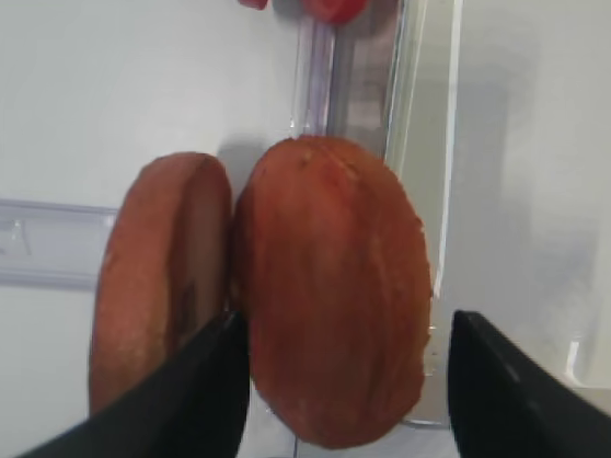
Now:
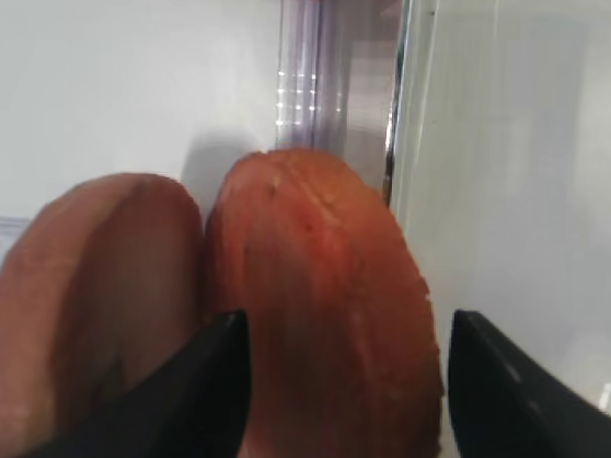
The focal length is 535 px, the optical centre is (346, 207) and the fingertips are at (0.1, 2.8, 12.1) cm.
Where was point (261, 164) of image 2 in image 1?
[292, 147]
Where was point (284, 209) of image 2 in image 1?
[314, 174]
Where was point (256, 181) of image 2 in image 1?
[288, 159]
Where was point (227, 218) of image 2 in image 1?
[259, 192]
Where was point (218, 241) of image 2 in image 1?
[253, 211]
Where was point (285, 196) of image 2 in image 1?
[315, 165]
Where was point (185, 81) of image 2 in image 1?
[218, 94]
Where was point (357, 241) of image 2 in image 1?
[373, 189]
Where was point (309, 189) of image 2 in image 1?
[335, 157]
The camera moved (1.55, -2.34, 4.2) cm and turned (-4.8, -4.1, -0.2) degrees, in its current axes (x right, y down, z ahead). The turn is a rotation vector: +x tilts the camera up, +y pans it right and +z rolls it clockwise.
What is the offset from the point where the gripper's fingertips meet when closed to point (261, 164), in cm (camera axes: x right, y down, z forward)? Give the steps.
In image 1: (292, 147)
Lens distortion: small
With the camera's turn undone = (292, 147) rotated by (4.8, 4.1, 0.2) degrees = (330, 101)
Shift in x = 330 − 261 = 69 px
Pixels from centre = 330 − 346 = -16 px
Depth = (focal length × move right − pixels from centre × move ahead) ÷ shift = (535 × 1.55 − (-16) × 4.2) ÷ 69 = (829.25 − (-67.2)) ÷ 69 = 896.45 ÷ 69 = 13.0 cm
Right of the camera = (x − centre x) × depth ÷ focal length = (261 − 346) × 13.0 ÷ 535 = -2.1 cm
Down from the camera = (y − centre y) × depth ÷ focal length = (164 − 207) × 13.0 ÷ 535 = -1.0 cm
From the fingertips = (right, down, depth) − fingertips = (-2.1, -1.0, 13.0) − (0.1, 2.8, 12.1) = (-2.2, -3.8, 0.9) cm
Between the fingers? no
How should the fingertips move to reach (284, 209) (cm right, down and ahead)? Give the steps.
In image 1: (314, 174)
Lens distortion: small
With the camera's turn undone = (314, 174) rotated by (4.8, 4.1, 0.2) degrees = (352, 129)
Shift in y = 129 − 209 = -80 px
Pixels from centre = 129 − 207 = -78 px
Depth = (focal length × move down − pixels from centre × move ahead) ÷ shift = (535 × (-2.34) − (-78) × 4.2) ÷ (-80) = (-1251.9 − (-327.6)) ÷ (-80) = -924.3 ÷ (-80) = 11.6 cm
Right of the camera = (x − centre x) × depth ÷ focal length = (284 − 346) × 11.6 ÷ 535 = -1.3 cm
Down from the camera = (y − centre y) × depth ÷ focal length = (209 − 207) × 11.6 ÷ 535 = 0.0 cm
From the fingertips = (right, down, depth) − fingertips = (-1.3, 0.0, 11.6) − (0.1, 2.8, 12.1) = (-1.4, -2.8, -0.5) cm
Between the fingers? no
